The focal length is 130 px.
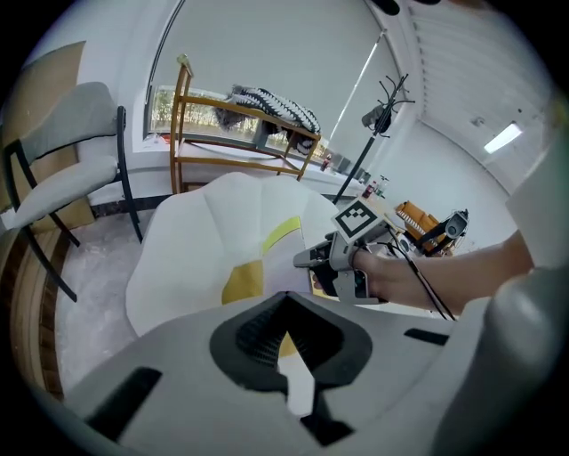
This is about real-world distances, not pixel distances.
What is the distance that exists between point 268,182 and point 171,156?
1.332ft

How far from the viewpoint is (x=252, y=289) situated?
16.35 inches

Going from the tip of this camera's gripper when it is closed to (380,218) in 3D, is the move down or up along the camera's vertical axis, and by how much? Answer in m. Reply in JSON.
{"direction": "up", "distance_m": 0.068}

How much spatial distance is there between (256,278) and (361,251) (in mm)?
376

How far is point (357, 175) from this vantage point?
2.550 m

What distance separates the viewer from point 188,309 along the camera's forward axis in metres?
0.247

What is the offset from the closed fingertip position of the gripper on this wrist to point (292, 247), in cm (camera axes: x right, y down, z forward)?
(1.0, -1.1, 20.3)

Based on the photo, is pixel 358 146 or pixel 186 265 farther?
pixel 358 146

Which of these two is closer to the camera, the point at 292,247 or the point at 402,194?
the point at 292,247

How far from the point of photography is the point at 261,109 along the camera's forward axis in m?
0.414

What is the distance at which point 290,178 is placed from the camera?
0.621 meters

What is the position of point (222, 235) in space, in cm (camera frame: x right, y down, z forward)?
(-20.7, 2.1, 42.2)

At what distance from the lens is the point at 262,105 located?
1.321 feet

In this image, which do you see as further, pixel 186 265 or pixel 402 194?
pixel 402 194

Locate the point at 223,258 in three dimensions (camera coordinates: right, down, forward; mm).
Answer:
(-200, 96, 409)

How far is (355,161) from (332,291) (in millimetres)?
2508

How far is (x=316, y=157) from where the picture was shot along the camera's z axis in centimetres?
163.3

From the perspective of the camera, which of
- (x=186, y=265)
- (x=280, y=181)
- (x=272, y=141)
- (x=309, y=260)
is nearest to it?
(x=309, y=260)

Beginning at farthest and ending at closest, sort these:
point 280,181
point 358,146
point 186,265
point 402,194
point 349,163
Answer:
1. point 402,194
2. point 349,163
3. point 358,146
4. point 280,181
5. point 186,265

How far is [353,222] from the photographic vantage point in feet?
0.625

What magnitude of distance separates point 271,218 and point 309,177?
1059 mm

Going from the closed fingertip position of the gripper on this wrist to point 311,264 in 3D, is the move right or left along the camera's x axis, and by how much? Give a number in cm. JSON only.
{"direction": "right", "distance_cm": 4.0}

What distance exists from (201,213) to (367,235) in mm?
417

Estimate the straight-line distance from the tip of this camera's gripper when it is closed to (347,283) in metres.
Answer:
0.116

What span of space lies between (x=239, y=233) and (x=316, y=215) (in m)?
0.367

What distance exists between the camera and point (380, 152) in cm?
225.0

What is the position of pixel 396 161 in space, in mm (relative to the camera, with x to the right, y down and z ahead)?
(2815, -1705, 2592)
